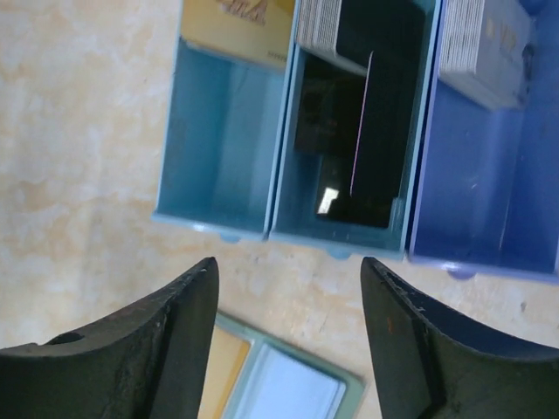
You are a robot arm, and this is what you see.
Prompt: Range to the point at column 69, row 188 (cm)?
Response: 33.6 centimeters

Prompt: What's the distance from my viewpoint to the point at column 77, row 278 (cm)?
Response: 33.8 centimeters

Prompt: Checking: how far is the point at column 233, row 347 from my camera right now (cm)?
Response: 29.5 centimeters

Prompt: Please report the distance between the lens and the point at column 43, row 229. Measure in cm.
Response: 34.5 centimeters

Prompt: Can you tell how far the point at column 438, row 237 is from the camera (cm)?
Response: 25.8 centimeters

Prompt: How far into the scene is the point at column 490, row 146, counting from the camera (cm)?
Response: 24.8 centimeters

